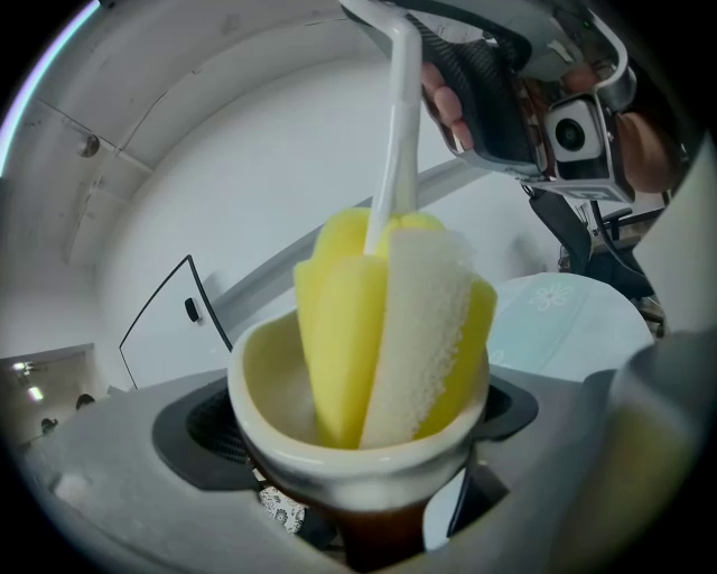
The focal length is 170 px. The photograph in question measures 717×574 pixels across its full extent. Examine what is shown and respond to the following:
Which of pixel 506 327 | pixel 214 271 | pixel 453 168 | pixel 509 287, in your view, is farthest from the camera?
pixel 453 168

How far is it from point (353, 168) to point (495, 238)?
3.910 ft

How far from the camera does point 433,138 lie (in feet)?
3.199

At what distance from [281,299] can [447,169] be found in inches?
61.97

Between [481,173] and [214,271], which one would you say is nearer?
[214,271]

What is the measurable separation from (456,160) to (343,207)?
991 mm

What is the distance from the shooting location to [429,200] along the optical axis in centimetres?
110.3

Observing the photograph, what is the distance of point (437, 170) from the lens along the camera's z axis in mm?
1057

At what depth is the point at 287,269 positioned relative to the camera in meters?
1.024

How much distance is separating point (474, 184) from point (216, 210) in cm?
193.5

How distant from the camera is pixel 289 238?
2.884 ft

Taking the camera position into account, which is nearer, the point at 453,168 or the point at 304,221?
the point at 304,221

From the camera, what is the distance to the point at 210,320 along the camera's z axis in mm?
679

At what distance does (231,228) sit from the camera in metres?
0.861

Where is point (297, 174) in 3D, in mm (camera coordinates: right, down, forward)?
(-374, -666, 899)

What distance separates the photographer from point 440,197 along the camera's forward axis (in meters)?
1.109

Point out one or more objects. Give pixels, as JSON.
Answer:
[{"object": "yellow-and-white foam brush", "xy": [385, 335]}]

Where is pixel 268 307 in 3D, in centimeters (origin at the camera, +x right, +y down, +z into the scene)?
(-58.0, 15.7, 100.6)
